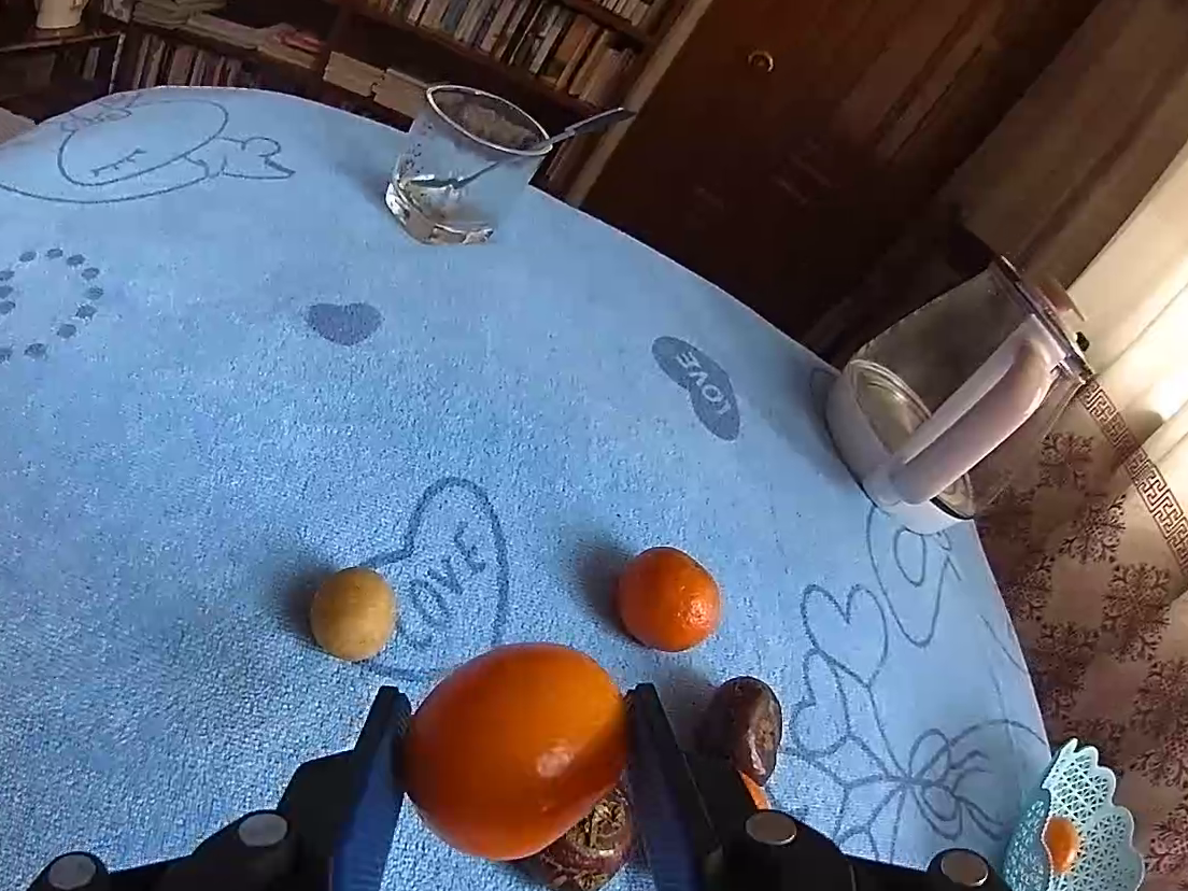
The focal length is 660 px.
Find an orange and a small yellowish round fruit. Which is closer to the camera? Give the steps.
Orange: at (513, 744), depth ≈ 9.8 cm
Small yellowish round fruit: at (352, 612), depth ≈ 17.9 cm
Comparison: 9.8 < 17.9
Closer to the camera: orange
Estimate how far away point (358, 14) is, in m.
1.40
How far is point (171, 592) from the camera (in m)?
0.17
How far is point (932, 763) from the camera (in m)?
0.29
